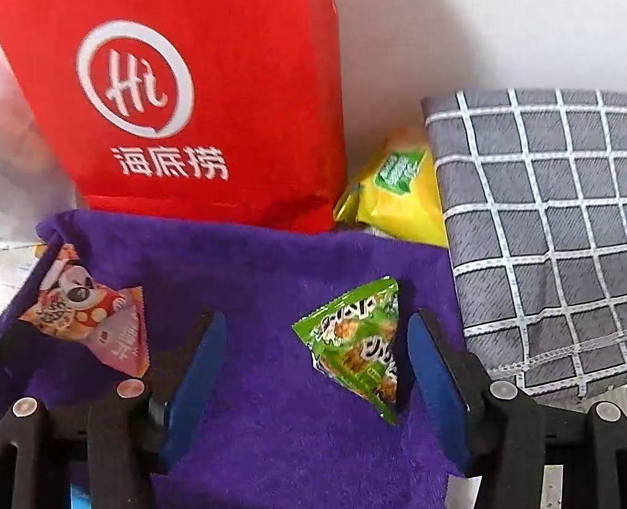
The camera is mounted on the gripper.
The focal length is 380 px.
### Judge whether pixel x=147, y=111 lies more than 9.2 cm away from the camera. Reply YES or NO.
YES

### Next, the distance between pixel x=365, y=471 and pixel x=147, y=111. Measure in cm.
about 25.1 cm

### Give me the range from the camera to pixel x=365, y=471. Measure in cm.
about 19.3 cm

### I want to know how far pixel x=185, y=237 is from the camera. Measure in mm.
about 280 mm

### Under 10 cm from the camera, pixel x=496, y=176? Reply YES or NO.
NO

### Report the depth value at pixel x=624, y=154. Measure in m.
about 0.226 m

